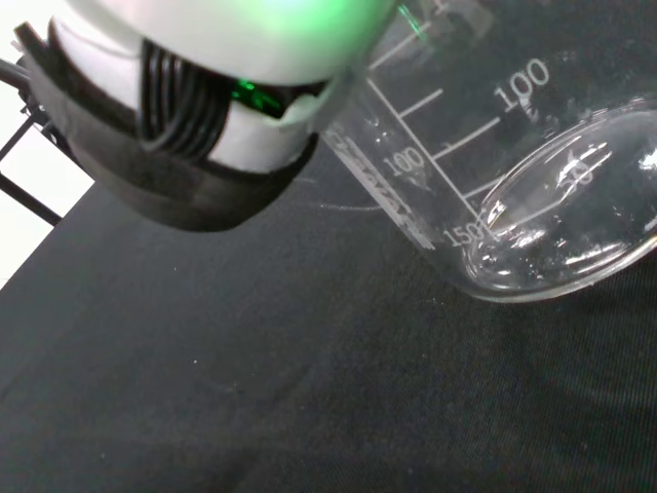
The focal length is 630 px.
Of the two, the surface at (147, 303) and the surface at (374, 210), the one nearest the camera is the surface at (374, 210).
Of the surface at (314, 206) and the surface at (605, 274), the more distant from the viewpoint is the surface at (314, 206).
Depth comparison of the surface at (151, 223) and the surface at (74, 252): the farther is the surface at (74, 252).
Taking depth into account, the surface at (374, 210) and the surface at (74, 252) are 34.3 centimetres apart.
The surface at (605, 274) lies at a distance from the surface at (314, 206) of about 14.5 centimetres.
